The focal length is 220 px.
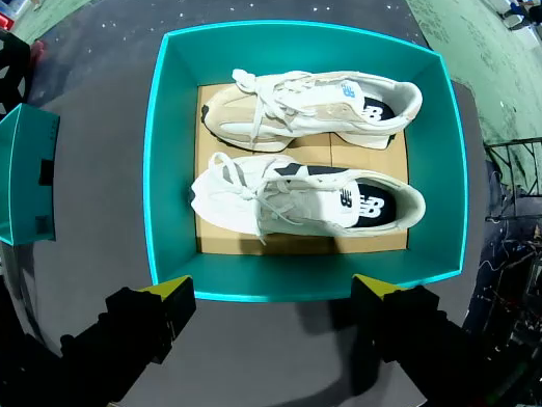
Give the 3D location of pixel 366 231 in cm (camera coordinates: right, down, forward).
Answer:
(10.9, 3.2, 23.6)

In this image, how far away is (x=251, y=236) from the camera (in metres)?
0.326

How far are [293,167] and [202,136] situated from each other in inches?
6.23

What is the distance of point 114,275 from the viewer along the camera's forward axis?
334 millimetres

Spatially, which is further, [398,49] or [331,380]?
[331,380]

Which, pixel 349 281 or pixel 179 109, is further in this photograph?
pixel 179 109

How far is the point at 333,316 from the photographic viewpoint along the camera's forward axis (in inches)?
13.34

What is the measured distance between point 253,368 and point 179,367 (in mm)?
164

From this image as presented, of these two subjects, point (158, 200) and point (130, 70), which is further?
point (130, 70)

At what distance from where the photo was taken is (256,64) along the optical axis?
0.268m

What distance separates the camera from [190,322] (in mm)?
338

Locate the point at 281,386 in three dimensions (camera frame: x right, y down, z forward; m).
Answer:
(0.022, 0.387, 0.345)

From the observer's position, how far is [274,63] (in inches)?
10.49

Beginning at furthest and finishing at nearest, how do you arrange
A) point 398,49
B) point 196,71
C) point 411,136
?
point 411,136
point 196,71
point 398,49

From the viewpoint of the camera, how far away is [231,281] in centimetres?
22.4

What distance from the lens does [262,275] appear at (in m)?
0.246

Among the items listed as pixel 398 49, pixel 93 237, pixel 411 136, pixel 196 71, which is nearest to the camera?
pixel 398 49

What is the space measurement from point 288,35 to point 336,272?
291mm

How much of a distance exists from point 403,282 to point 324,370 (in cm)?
29.6

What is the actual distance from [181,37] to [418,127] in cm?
36.3

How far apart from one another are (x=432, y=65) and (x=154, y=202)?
402 mm

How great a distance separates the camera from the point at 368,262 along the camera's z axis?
27.9 cm

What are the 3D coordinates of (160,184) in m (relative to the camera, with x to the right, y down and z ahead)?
(-0.118, -0.020, 0.213)
